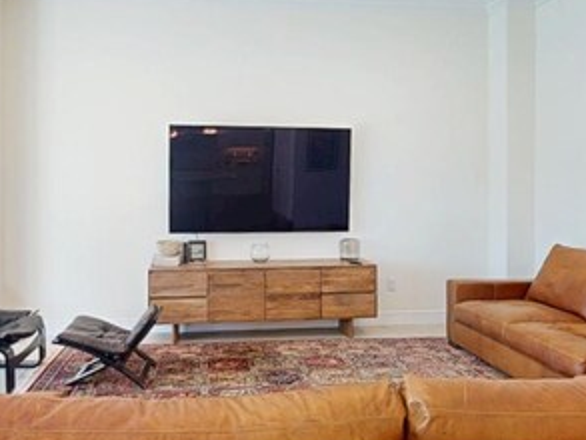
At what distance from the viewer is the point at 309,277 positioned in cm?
443

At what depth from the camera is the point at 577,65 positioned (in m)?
4.46

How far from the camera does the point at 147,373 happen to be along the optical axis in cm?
357

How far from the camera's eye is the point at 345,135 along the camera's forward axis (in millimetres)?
4781

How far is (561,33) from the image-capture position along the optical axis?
15.1ft

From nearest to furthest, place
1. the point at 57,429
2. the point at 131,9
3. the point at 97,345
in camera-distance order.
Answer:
the point at 57,429
the point at 97,345
the point at 131,9

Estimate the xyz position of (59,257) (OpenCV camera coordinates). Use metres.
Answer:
(-1.99, 0.31, 4.47)

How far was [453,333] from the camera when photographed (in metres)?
4.34

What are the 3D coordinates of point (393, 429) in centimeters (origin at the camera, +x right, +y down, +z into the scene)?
(21, 44, 120)

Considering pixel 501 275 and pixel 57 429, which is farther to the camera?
pixel 501 275

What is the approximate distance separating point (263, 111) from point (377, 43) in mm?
1213

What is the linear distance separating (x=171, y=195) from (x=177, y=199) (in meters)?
0.06

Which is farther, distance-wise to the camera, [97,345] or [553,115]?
[553,115]

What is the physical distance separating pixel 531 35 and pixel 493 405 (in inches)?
179

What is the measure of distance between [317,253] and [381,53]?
6.21 ft

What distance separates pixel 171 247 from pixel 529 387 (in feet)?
11.4

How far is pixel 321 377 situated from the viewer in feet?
12.1

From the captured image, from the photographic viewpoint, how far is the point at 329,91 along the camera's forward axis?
4.82m

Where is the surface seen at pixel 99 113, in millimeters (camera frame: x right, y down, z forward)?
(-1657, -914, 4444)

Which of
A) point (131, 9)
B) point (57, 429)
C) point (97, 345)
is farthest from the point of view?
point (131, 9)

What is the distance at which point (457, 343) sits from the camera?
4310 mm

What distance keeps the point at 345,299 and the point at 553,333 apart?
5.25 feet

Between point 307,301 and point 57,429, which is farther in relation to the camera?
point 307,301
